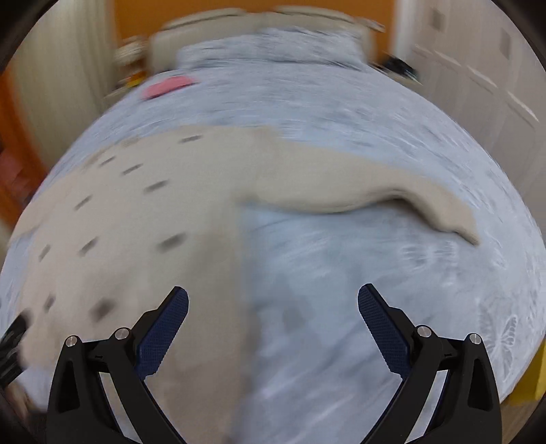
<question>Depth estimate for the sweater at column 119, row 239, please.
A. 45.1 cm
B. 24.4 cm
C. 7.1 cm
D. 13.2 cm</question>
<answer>B</answer>
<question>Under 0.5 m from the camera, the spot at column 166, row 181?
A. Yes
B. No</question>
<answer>A</answer>
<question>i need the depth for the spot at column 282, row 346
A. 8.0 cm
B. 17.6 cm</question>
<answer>B</answer>
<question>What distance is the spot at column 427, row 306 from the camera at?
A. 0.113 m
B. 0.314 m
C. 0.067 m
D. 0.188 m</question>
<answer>D</answer>
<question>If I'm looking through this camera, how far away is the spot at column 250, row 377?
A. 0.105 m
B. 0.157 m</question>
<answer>B</answer>
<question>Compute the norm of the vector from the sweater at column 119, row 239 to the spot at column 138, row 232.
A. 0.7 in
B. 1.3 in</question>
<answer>B</answer>
